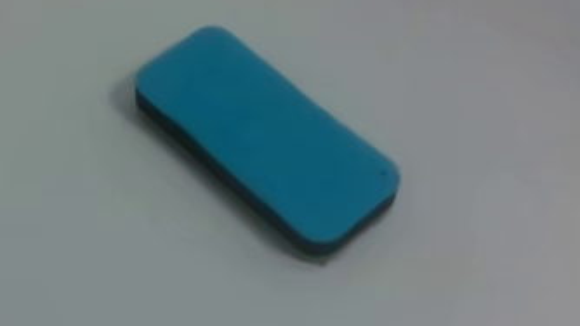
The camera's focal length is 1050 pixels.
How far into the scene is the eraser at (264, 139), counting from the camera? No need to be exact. approximately 39cm
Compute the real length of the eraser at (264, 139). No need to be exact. approximately 10cm
